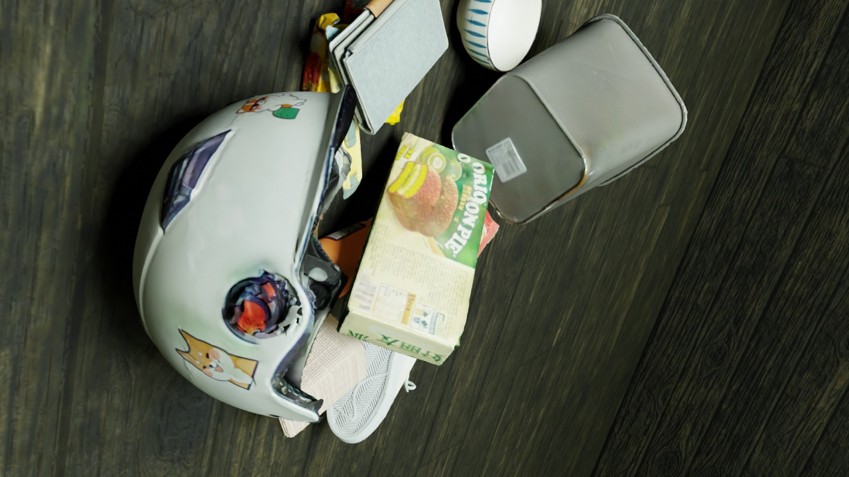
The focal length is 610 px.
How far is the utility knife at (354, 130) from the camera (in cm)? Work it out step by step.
Edges: (331, 26), (351, 195)
Real size across the view ≈ 16.0 cm
Size in the image = √((351 − 331)² + (195 − 26)²) = 170 px
Depth = focal length × real size / size in the image = 610 × 16.0 / 170 = 57.4 cm
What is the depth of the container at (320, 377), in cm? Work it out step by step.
Edges: (337, 320), (285, 437)
Real size across the view ≈ 14.0 cm
Size in the image = √((337 − 285)² + (437 − 320)²) = 128 px
Depth = focal length × real size / size in the image = 610 × 14.0 / 128 = 66.7 cm
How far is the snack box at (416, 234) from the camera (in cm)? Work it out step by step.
Edges: (457, 152), (394, 350)
Real size across the view ≈ 22.2 cm
Size in the image = √((457 − 394)² + (350 − 152)²) = 208 px
Depth = focal length × real size / size in the image = 610 × 22.2 / 208 = 65.1 cm
